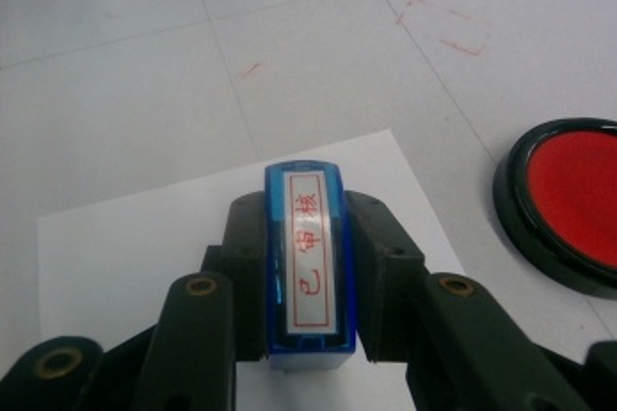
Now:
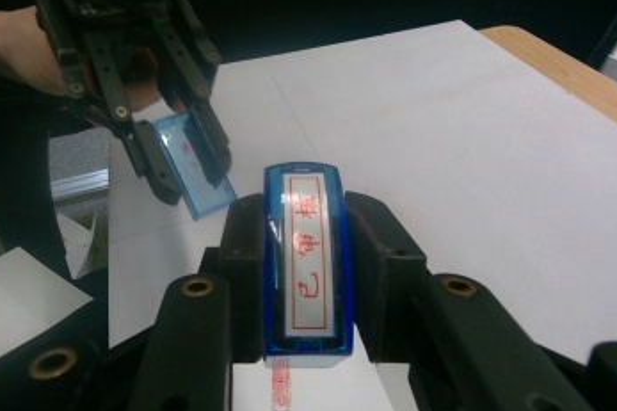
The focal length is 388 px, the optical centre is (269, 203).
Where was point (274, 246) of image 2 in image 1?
moved
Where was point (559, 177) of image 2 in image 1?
out of view
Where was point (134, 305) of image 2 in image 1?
[35, 169]
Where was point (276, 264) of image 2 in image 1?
moved
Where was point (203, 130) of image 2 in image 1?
moved
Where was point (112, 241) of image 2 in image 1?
[1, 67]
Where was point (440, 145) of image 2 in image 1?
out of view
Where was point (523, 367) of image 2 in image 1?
on the gripper
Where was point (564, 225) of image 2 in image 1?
out of view
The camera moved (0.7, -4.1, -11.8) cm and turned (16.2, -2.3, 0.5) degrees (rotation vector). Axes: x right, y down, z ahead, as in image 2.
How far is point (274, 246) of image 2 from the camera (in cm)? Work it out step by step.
Same point in image 1: it moved, so can't triangulate
Estimated depth ~ 9.0 cm
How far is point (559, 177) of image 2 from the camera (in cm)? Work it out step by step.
Same point in image 1: out of view, so can't triangulate
Estimated depth ~ 34.1 cm
